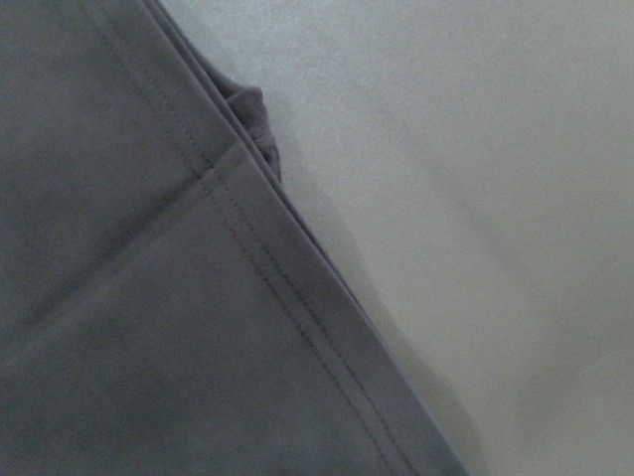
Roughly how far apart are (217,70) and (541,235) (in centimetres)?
13.2

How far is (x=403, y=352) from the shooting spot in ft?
0.524

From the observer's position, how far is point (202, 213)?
0.533ft

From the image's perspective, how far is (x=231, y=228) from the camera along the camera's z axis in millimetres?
162

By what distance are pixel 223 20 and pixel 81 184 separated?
0.265ft

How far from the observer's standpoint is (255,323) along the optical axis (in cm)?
15.8

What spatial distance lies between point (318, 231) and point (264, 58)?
2.71 inches

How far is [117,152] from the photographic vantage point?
167 millimetres

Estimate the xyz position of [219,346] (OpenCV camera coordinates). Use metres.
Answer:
(-0.034, 0.037, 0.158)

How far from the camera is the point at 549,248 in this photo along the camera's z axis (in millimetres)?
163

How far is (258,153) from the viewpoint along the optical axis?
164 millimetres

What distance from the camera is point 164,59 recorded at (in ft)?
0.558

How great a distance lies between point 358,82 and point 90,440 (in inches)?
6.19

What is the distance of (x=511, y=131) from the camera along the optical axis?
168 millimetres

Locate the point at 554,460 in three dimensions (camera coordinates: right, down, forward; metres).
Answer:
(0.080, 0.075, 0.155)

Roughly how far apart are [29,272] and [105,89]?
0.235 feet

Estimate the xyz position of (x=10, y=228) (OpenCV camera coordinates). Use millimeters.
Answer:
(-111, -4, 166)

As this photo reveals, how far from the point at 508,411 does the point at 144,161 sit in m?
0.155
